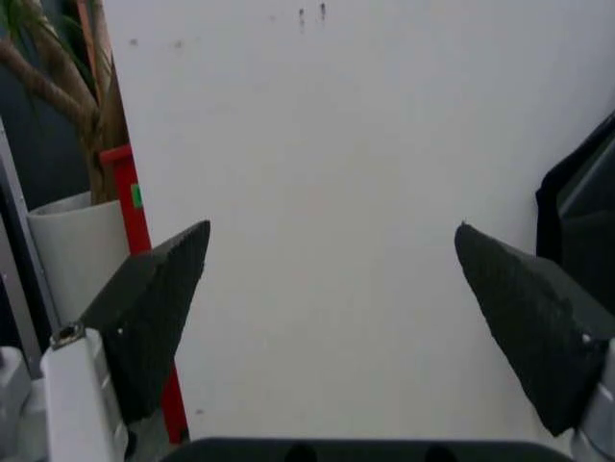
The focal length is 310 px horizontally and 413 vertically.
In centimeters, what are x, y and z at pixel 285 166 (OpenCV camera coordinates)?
(-2.9, -7.7, 47.9)

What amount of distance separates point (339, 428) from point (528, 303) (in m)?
0.535

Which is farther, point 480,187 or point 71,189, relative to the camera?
point 71,189

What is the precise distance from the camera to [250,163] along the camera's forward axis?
487mm

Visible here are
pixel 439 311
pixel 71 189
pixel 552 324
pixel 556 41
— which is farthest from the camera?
pixel 71 189

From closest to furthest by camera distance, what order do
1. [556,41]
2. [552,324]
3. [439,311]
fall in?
[552,324]
[556,41]
[439,311]

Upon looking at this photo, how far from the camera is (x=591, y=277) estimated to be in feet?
1.318

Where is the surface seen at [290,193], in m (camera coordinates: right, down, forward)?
(-0.022, -0.046, 0.487)

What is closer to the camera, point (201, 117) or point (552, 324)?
point (552, 324)

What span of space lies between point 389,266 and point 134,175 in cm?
54.3

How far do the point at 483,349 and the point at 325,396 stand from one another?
0.880 feet

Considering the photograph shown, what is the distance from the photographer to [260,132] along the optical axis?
474mm

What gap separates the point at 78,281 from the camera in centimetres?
79.0

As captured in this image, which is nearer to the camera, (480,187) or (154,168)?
(480,187)

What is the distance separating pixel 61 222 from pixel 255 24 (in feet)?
2.073

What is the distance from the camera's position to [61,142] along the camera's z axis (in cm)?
101.8

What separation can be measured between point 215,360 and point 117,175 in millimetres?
379

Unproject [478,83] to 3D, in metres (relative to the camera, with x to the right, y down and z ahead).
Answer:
(0.234, -0.152, 0.414)

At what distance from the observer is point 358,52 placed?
430 mm

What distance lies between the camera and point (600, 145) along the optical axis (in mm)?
384

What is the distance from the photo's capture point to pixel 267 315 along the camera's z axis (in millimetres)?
537

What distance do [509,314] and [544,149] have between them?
0.429 m

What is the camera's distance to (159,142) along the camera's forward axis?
0.504 metres
